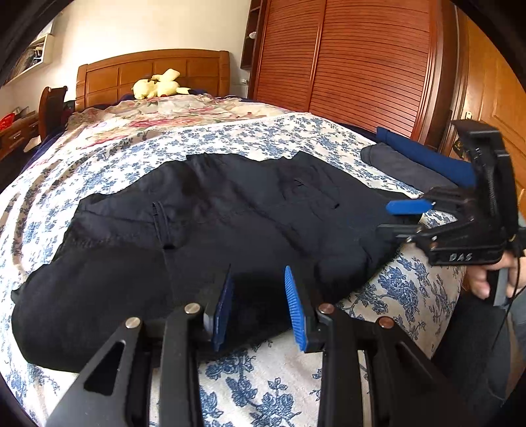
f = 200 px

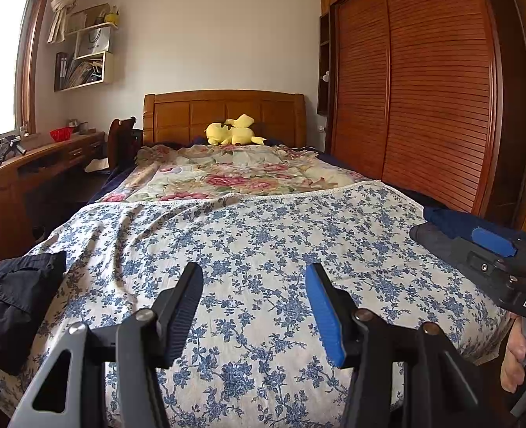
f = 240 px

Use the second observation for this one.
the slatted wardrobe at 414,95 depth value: 36 inches
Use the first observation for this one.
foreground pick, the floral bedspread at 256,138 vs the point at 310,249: the point at 310,249
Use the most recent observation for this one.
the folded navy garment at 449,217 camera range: 21 inches
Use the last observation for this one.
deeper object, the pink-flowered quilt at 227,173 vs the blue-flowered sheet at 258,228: the pink-flowered quilt
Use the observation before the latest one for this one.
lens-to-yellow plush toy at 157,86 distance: 47 inches
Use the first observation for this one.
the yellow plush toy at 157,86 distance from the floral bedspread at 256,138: 50 inches
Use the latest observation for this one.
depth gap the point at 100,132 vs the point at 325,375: 57 inches
